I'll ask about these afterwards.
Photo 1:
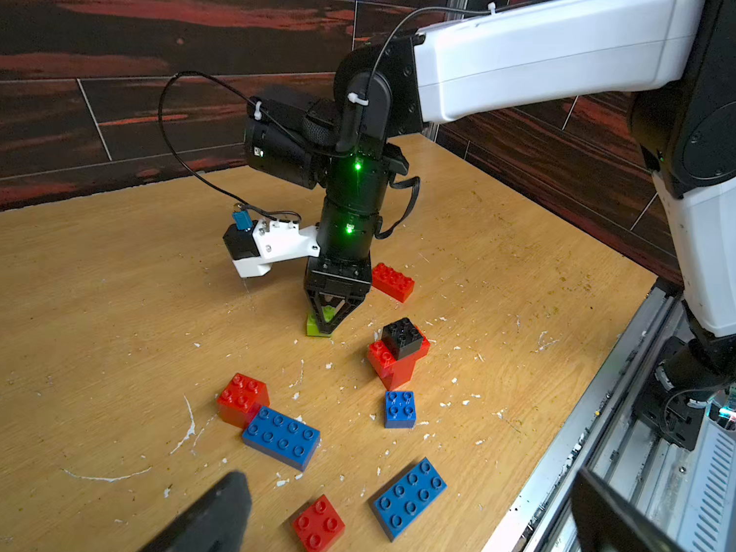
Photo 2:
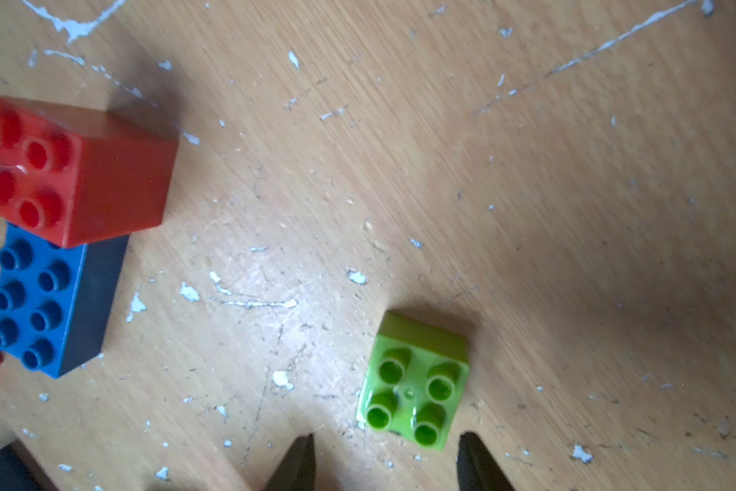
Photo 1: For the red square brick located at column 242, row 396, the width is thirty-seven millimetres.
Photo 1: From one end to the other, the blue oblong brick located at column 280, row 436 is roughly sixty-six millimetres.
